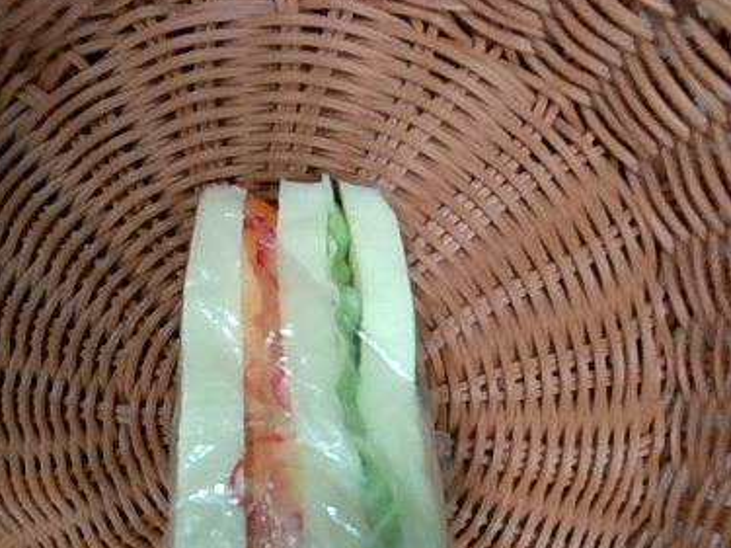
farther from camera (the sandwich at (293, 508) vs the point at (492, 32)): the point at (492, 32)
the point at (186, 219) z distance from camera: 20.7 cm
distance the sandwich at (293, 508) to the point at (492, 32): 12.5 cm
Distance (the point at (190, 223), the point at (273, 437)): 9.1 cm
